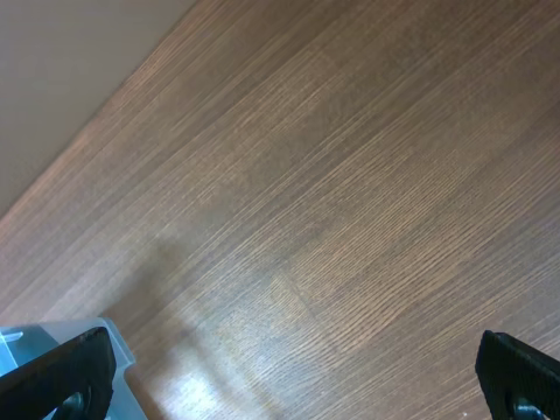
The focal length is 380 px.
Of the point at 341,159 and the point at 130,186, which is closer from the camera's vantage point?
the point at 341,159

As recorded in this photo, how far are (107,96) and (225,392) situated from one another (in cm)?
35.3

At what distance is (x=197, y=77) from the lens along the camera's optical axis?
0.419 meters

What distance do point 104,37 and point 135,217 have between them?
0.614 ft

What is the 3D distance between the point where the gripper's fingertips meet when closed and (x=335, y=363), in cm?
27.4

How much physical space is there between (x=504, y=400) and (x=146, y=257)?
1.282ft

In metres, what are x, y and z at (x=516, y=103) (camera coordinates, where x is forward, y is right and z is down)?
(0.311, 0.204, -0.092)

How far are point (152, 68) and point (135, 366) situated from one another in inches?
13.02

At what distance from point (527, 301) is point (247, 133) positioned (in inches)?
11.73

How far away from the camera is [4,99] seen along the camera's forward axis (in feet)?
1.237

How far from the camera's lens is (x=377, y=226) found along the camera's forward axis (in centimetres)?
34.2

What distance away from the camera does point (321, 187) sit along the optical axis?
36.2 cm

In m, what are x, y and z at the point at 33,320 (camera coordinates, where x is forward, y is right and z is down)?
(0.465, -0.291, 0.131)

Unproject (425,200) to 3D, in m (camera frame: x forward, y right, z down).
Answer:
(0.330, 0.130, -0.009)

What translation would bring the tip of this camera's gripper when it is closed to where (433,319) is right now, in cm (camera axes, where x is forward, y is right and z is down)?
(22.4, 12.7, 6.0)

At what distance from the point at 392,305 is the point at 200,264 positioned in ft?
0.644

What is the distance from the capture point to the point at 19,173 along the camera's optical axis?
0.460m

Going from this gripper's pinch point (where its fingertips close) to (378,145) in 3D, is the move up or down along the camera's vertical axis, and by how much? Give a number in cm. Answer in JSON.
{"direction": "up", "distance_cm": 9.5}

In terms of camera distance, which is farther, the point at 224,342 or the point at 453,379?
the point at 224,342

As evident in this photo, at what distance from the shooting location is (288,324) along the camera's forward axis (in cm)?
36.1

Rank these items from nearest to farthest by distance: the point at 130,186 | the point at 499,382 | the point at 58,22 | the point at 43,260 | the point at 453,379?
the point at 499,382
the point at 453,379
the point at 58,22
the point at 130,186
the point at 43,260

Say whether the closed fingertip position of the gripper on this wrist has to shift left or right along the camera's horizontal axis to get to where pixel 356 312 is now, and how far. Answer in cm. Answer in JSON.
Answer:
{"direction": "right", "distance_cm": 6.4}

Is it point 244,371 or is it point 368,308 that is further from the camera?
point 244,371

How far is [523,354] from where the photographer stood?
7.5 cm

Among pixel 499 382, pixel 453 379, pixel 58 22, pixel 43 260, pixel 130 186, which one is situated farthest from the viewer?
pixel 43 260

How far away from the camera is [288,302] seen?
14.29 inches

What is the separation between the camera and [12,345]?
306 mm
